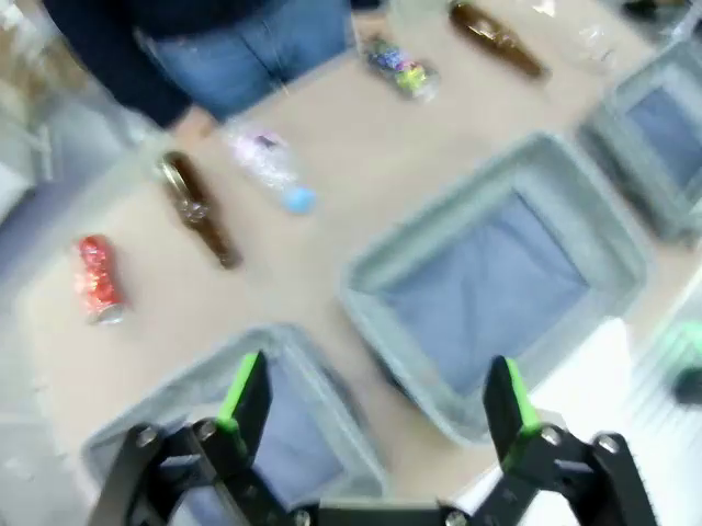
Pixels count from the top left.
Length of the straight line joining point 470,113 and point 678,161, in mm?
approx. 345 millimeters
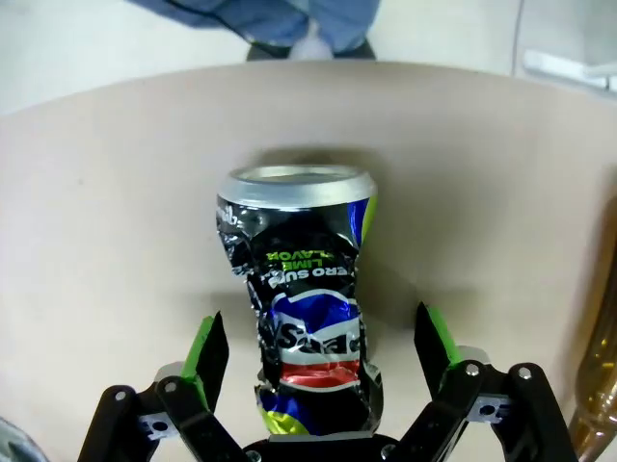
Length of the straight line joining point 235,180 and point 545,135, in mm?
approx. 120 millimeters
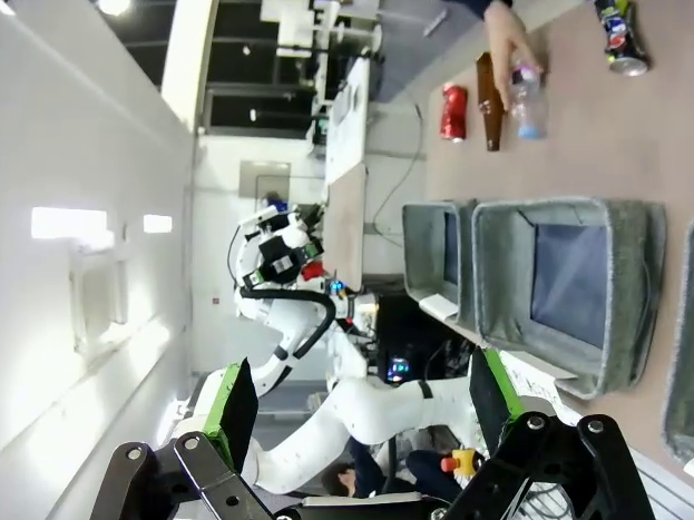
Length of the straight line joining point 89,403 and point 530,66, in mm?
approx. 3023 millimeters
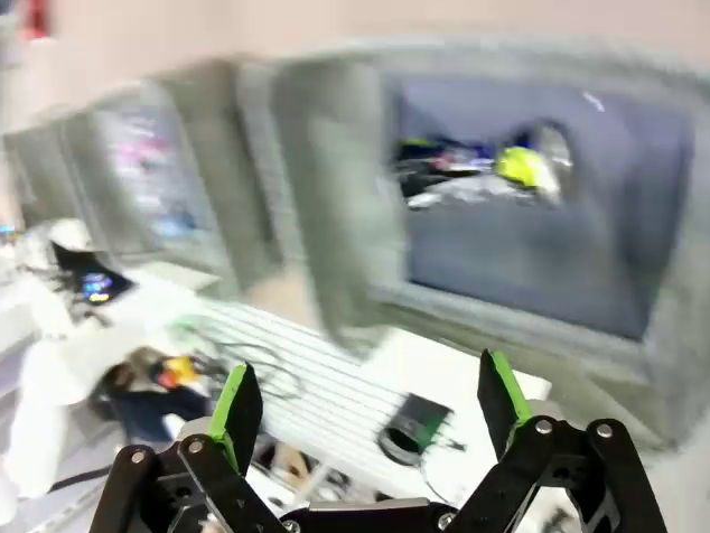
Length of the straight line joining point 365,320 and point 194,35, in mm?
approx. 329 millimeters
